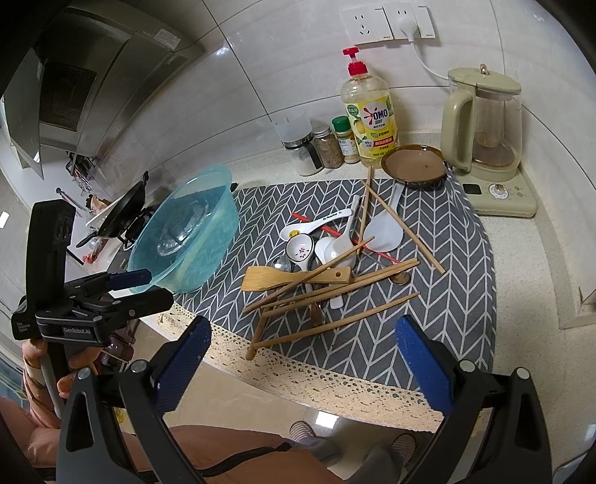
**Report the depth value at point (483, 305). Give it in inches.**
Approximately 8.7 in.

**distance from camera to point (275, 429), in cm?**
Approximately 86.9 cm.

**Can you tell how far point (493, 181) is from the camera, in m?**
Approximately 0.280 m.

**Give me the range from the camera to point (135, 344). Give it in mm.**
Approximately 1602 mm.

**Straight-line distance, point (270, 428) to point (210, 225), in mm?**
Approximately 1040 mm.

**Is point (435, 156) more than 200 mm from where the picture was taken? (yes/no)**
Yes.

